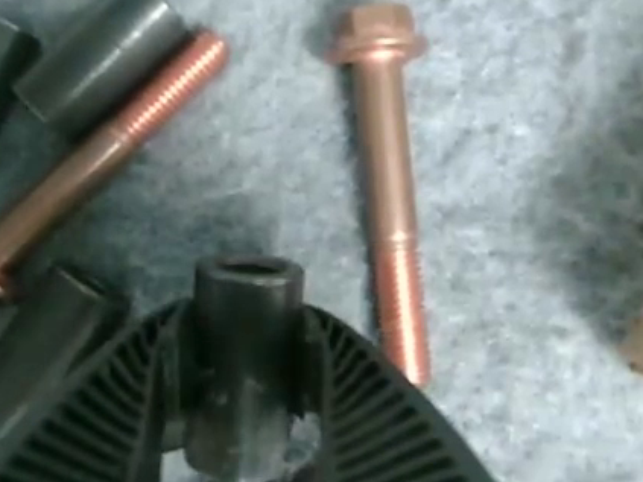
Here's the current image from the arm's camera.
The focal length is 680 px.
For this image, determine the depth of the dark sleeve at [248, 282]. 110 mm
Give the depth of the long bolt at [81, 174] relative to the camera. 132 mm
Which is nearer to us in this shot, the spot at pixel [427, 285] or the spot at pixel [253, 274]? The spot at pixel [253, 274]
